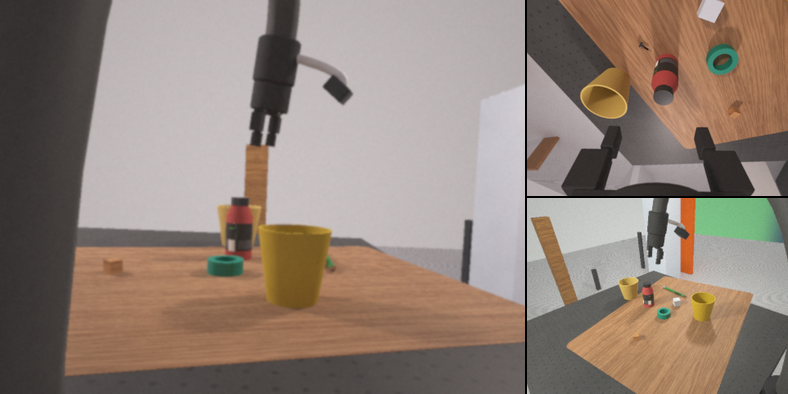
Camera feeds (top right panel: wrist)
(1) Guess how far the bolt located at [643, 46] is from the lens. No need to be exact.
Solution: around 257 mm
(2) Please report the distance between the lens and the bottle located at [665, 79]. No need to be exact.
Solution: around 214 mm
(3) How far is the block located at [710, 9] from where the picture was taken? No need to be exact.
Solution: around 194 mm
